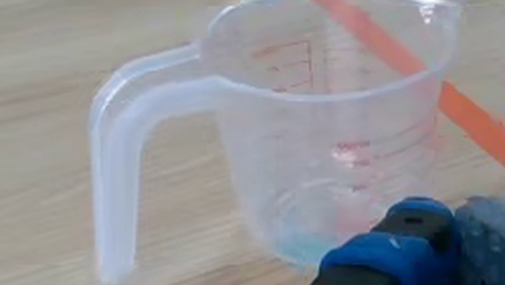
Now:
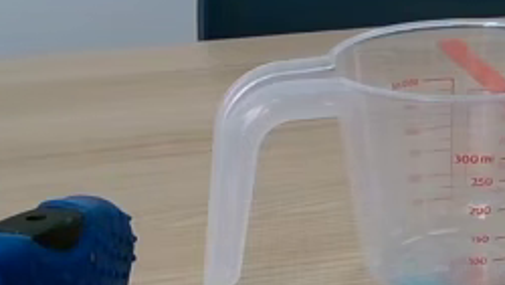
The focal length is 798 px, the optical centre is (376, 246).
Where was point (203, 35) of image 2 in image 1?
out of view
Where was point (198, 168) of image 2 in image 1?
[51, 133]
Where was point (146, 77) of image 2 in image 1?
out of view
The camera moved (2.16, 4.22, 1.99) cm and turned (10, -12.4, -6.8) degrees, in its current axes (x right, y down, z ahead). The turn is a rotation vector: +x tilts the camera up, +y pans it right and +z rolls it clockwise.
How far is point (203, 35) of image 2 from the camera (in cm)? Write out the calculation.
Same point in image 1: out of view, so can't triangulate
Depth: about 68.9 cm
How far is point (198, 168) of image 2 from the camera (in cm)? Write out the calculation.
Same point in image 1: (51, 133)
Lens distortion: small
Corrected for the turn = (51, 133) rotated by (-10, 12.4, 6.8) degrees = (248, 251)
Shift in y = 251 - 168 = 83 px
Pixels from centre = 251 - 246 = 5 px
Depth = (focal length * move down - pixels from centre * move ahead) / shift = (798 * 4.22 - 5 * 1.99) / 83 = (3367.56 - 9.95) / 83 = 3357.61 / 83 = 40.5 cm
